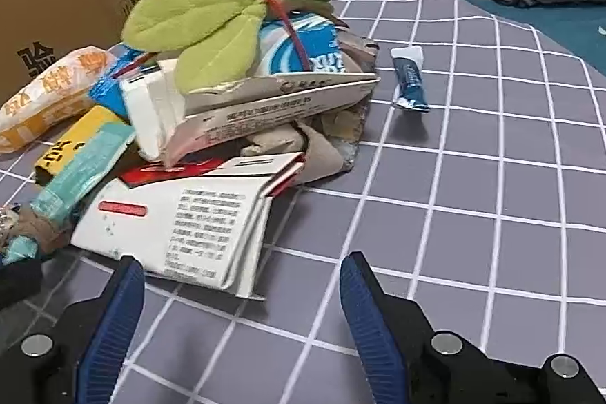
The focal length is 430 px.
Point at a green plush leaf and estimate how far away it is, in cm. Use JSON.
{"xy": [176, 16], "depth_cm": 19.5}
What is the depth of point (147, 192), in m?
0.185
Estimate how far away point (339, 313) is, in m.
0.158
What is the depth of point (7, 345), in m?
0.180
